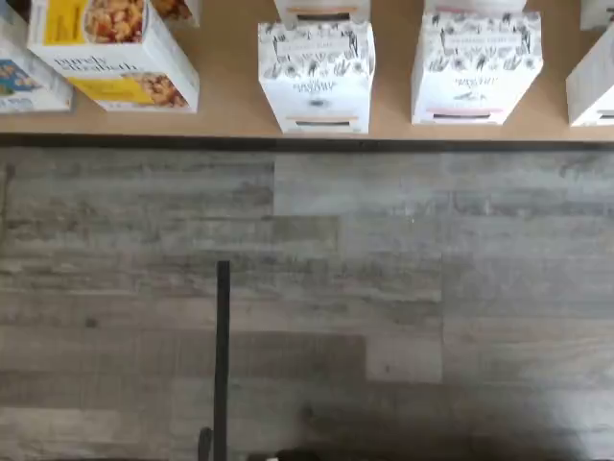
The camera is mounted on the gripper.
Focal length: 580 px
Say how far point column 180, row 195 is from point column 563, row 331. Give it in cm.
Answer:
It's about 58.2 cm.
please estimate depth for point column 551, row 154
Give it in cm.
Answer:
About 83.3 cm.
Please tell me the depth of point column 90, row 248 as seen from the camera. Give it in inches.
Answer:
Approximately 34.5 in.
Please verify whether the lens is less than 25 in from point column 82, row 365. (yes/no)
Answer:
No
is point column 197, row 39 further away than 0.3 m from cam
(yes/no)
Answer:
Yes
